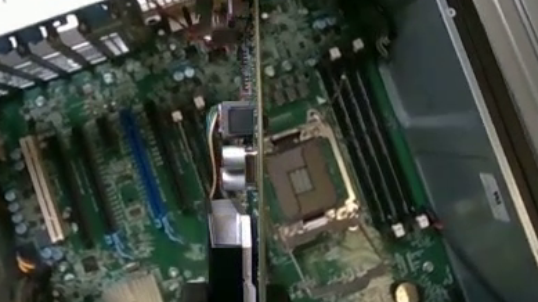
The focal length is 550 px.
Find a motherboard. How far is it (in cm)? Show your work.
Pixel: (107, 158)
Opposite edges: (16, 243), (405, 145)
Size in the image = sqrt((405 - 16)^2 + (243 - 145)^2) = 401 px
True size ≈ 32.4 cm
Depth = focal length * true size / size in the image = 550 * 32.4 / 401 = 44.4 cm
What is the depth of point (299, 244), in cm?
42.8
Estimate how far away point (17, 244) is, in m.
0.436
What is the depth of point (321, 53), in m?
0.446
